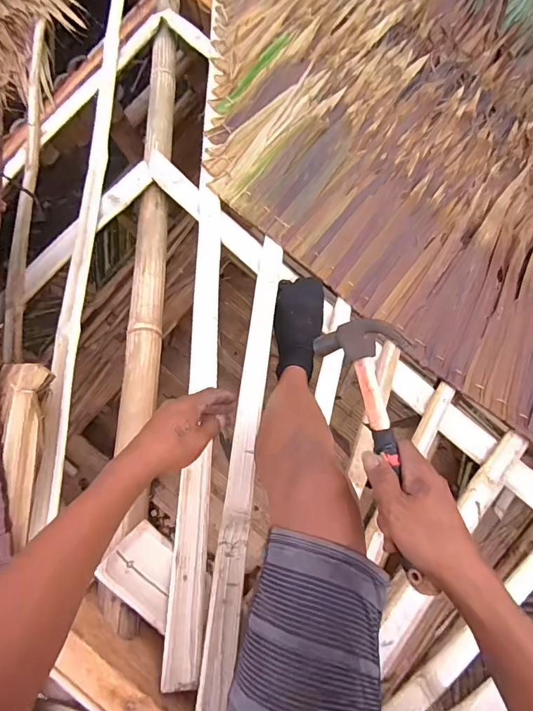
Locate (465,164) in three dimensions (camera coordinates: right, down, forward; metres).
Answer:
(0.544, -0.522, 1.130)

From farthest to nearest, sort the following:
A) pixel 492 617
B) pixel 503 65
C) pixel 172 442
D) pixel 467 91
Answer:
pixel 503 65, pixel 467 91, pixel 172 442, pixel 492 617

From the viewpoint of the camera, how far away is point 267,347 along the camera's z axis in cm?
73.7

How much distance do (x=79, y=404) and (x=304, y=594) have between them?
8.502 ft

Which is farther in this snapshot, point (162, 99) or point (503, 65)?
point (503, 65)

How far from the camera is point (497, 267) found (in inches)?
38.20

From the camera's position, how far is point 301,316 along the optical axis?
78.9 centimetres

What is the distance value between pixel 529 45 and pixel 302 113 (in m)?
1.233

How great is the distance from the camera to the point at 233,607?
1.739 ft

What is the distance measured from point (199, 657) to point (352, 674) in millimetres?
200

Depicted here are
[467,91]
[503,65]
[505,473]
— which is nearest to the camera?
[505,473]

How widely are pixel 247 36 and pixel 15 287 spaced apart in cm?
85.8

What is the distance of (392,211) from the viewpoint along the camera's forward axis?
3.125 ft

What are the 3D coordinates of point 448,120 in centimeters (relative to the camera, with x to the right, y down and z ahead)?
(51.9, -66.9, 117.9)

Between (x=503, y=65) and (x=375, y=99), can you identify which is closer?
(x=375, y=99)

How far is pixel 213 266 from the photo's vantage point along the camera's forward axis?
780 mm

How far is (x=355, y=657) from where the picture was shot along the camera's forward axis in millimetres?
385

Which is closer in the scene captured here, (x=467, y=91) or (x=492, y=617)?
(x=492, y=617)

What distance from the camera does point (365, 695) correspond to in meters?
0.406

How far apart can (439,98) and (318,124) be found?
0.512 metres

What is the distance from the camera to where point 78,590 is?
34.6 centimetres

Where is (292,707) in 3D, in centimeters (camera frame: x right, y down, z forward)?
(2.2, 29.2, 35.7)

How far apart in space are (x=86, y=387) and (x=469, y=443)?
7.927 ft
